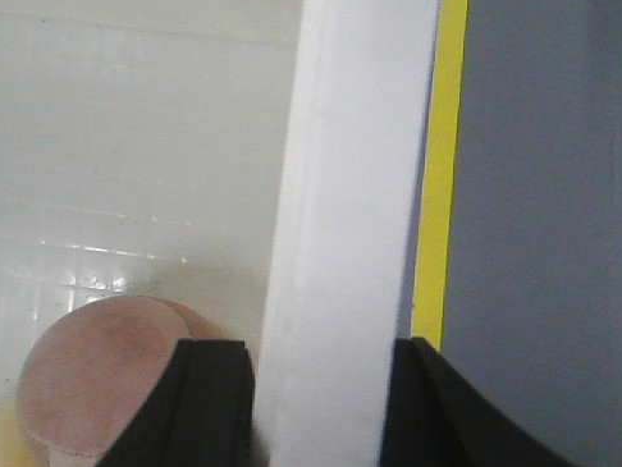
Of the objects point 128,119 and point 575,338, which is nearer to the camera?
point 128,119

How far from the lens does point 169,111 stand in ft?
2.34

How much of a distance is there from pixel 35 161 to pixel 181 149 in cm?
20.9

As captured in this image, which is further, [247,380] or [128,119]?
[128,119]

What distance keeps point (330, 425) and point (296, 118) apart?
0.132 ft

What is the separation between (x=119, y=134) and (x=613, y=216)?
813 mm

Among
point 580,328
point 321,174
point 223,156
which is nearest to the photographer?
point 321,174

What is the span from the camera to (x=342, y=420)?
82 mm

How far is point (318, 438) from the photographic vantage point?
0.269 feet

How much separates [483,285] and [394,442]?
106.4cm

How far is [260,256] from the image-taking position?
0.68 m

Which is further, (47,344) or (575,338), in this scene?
(575,338)

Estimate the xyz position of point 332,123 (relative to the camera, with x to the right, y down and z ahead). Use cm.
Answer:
(0.3, -1.4, 8.2)

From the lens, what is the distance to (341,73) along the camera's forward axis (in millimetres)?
81

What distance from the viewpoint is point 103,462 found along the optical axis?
0.08 m

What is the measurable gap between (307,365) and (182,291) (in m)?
0.57

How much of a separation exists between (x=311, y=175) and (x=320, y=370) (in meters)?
0.03

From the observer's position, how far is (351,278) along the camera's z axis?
8.2cm

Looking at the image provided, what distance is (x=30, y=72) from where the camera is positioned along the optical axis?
30.55 inches

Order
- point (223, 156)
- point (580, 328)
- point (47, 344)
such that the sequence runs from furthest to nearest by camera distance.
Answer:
point (580, 328), point (223, 156), point (47, 344)

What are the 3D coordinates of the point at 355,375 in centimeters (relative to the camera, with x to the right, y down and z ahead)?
(0.6, 1.8, 8.2)

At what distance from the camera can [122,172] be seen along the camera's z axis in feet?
2.45

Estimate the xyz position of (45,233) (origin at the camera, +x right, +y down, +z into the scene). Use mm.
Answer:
(-329, 0, 783)
